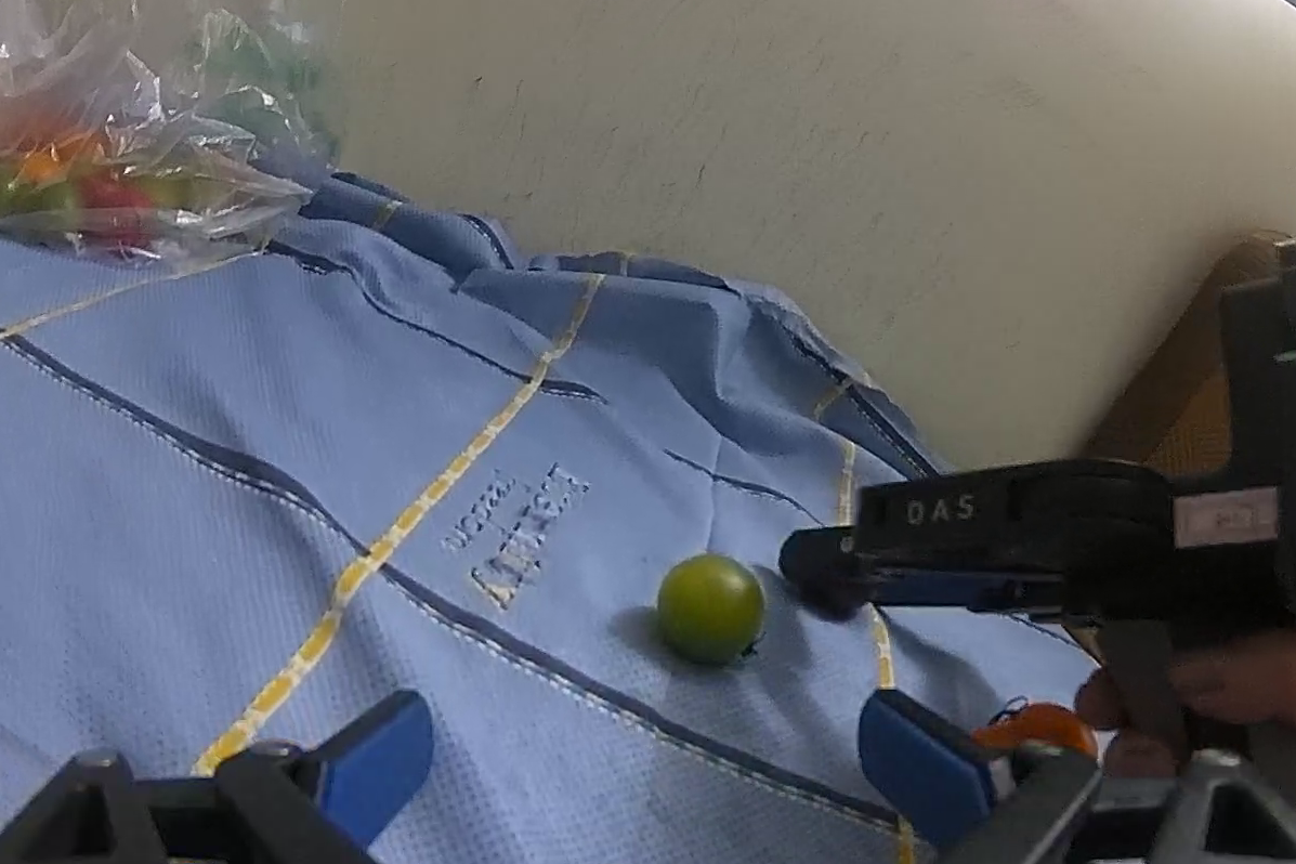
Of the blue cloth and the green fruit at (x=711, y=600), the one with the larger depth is the green fruit.
